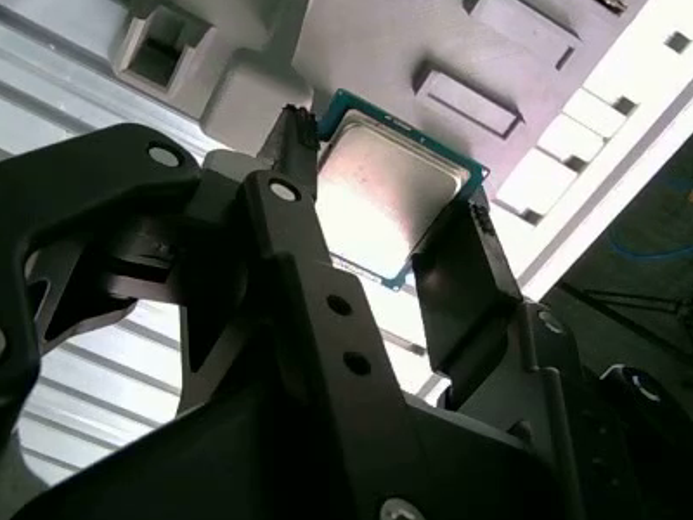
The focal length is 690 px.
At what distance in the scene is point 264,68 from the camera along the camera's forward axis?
0.211m

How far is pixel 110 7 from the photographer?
0.338 metres

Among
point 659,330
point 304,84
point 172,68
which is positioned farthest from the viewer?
point 659,330

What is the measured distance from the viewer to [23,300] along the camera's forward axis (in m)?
0.072

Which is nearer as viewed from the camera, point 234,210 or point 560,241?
point 234,210

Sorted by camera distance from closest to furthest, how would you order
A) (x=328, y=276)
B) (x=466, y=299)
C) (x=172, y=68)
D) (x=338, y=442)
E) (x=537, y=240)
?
(x=338, y=442) → (x=328, y=276) → (x=466, y=299) → (x=172, y=68) → (x=537, y=240)

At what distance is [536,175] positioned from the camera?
0.391 meters

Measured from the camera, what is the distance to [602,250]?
4.701ft

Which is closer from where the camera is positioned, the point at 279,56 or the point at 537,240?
the point at 279,56

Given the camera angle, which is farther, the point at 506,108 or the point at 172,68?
the point at 506,108

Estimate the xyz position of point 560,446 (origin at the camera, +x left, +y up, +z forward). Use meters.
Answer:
(-0.027, -0.024, 0.089)

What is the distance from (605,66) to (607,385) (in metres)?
0.282

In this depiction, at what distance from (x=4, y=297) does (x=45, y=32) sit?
12.70 inches

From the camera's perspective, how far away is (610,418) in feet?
0.320

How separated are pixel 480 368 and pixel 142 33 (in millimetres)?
249

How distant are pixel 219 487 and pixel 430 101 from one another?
0.302 metres

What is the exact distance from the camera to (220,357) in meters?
0.104

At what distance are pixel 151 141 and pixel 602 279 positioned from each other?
1483mm

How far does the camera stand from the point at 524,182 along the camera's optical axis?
0.393 metres

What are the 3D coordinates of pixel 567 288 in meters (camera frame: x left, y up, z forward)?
(-0.428, -0.055, 1.342)

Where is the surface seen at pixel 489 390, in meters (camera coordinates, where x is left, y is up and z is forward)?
(-0.024, -0.022, 0.117)

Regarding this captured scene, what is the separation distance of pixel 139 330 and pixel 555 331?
38.2 centimetres

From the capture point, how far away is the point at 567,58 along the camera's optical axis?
13.13 inches
